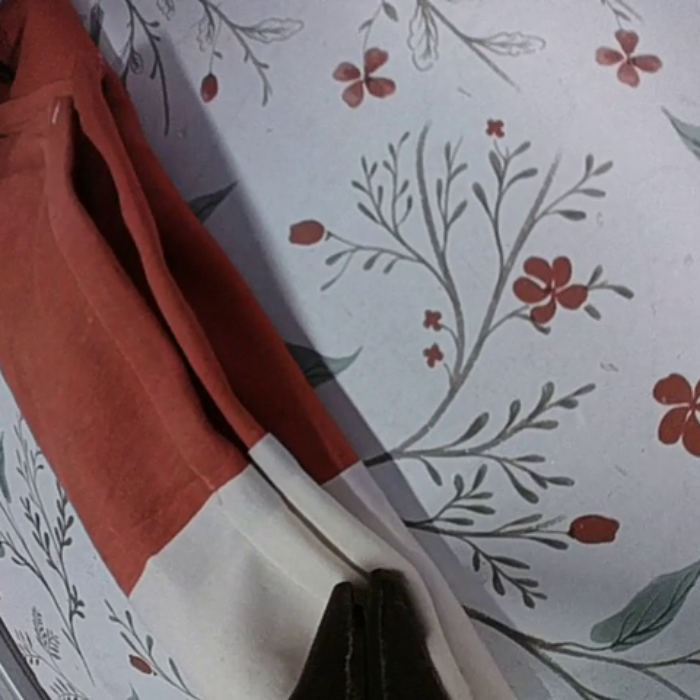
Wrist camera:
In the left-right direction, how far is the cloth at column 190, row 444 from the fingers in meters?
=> left: 0.037m
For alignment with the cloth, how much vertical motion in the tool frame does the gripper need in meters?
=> up: 0.026m
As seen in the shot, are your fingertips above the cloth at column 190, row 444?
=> no
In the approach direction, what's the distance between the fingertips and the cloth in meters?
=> approximately 0.020m
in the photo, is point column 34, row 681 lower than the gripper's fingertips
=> yes
